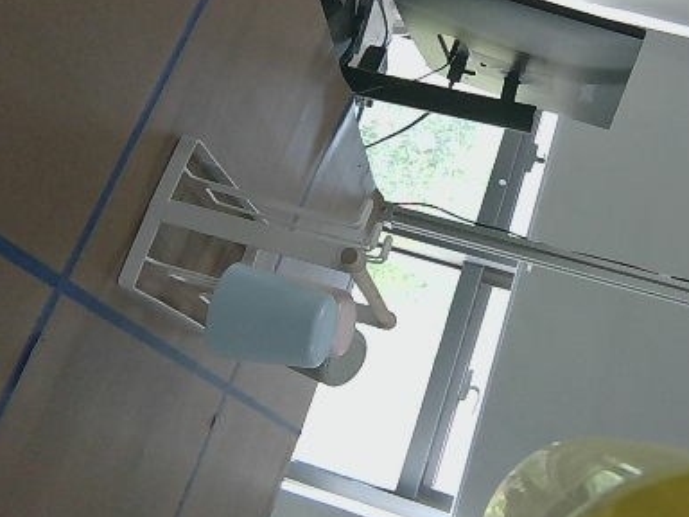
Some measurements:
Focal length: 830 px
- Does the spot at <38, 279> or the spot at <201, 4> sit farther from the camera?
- the spot at <201, 4>
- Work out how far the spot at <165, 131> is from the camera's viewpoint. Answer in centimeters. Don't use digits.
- sixty-seven centimetres
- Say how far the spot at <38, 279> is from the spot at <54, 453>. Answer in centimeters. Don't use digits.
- sixteen centimetres
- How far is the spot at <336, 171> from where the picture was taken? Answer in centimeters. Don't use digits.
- one hundred thirteen centimetres
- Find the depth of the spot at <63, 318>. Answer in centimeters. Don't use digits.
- sixty-one centimetres
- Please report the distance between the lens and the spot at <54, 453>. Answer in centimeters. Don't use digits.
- sixty-six centimetres
